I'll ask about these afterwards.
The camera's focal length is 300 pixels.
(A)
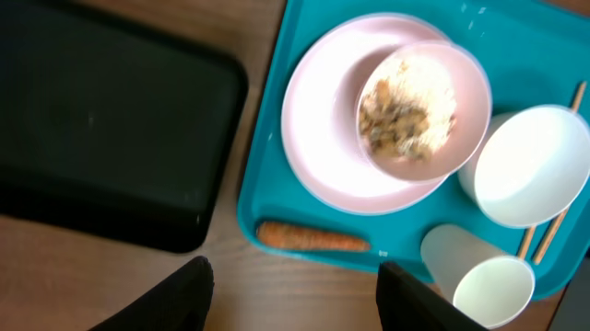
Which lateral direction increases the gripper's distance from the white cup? Left
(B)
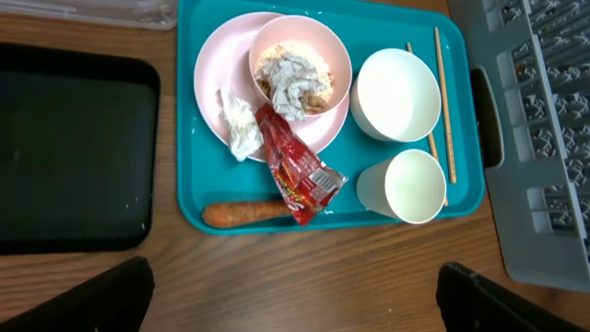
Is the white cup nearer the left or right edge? Right
